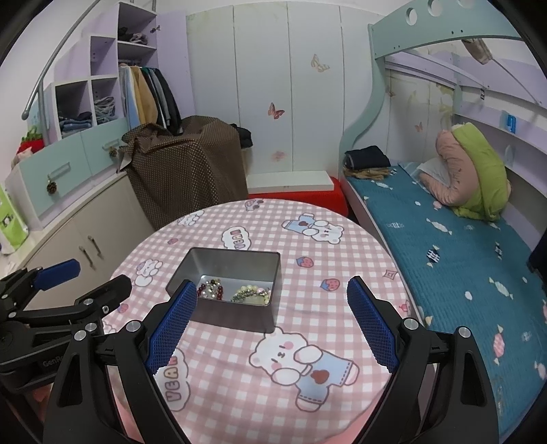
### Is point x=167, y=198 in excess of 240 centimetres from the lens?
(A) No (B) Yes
A

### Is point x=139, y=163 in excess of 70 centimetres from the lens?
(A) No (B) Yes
B

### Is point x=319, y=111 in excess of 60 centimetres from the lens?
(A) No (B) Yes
B

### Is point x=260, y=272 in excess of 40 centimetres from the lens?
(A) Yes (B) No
B

